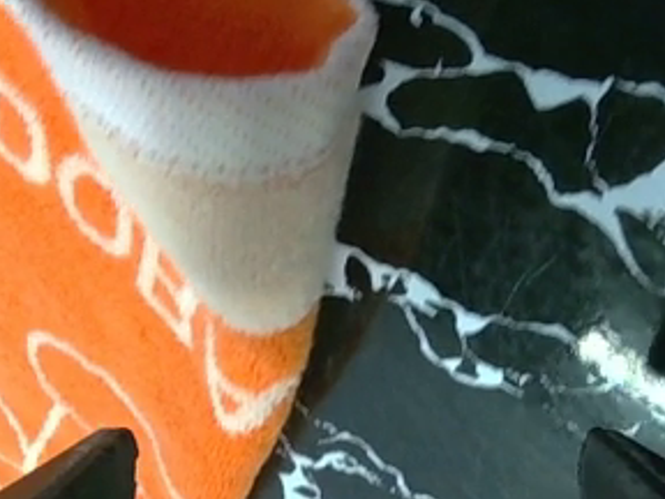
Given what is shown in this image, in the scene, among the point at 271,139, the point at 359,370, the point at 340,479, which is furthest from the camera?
the point at 340,479

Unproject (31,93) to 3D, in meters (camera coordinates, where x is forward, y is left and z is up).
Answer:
(0.199, 0.064, 0.033)

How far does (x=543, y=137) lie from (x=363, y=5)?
3.4cm

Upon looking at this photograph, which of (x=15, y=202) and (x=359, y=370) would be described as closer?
(x=359, y=370)

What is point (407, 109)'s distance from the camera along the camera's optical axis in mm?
155

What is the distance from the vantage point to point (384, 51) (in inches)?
5.97

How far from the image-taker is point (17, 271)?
0.803ft

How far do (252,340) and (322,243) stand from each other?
2.4cm

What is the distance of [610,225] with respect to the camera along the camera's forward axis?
141 millimetres

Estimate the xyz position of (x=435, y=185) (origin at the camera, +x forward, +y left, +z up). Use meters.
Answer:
(0.159, -0.018, 0.011)

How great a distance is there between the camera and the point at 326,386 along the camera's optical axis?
0.21m

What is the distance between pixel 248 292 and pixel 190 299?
0.04 metres

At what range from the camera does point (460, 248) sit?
16.2 cm

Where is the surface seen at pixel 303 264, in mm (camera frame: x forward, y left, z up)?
(158, 5, -3)

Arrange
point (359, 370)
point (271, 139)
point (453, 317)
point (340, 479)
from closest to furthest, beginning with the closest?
point (271, 139), point (453, 317), point (359, 370), point (340, 479)

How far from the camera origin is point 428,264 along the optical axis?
169 mm

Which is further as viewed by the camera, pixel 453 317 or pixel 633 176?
pixel 453 317

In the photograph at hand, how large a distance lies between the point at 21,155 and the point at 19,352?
3.17 inches

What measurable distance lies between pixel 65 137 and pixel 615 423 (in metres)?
0.13

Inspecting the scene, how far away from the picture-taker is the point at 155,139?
5.22 inches

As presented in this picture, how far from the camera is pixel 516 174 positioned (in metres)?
0.15

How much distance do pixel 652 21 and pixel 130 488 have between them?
0.10 m

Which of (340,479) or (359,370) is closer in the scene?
(359,370)
